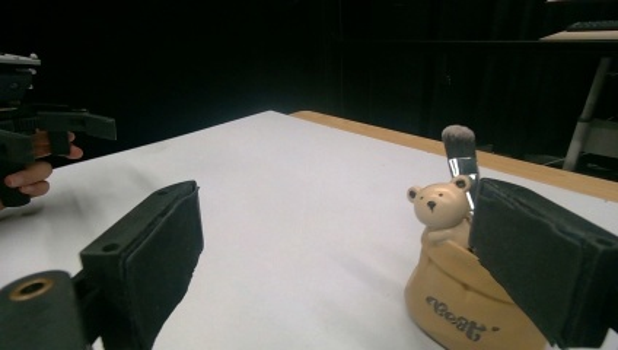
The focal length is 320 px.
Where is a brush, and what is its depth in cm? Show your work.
Pixel: (458, 137)
Edge pixels: (450, 170), (478, 167)
Apparent size = sqrt((478 - 450)**2 + (170 - 167)**2) = 28 px
Actual size ~ 1.7 cm
Depth = focal length * actual size / apparent size = 320 * 1.7 / 28 = 19.4 cm
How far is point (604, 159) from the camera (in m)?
1.653
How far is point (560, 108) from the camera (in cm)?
167.1
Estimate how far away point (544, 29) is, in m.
1.537
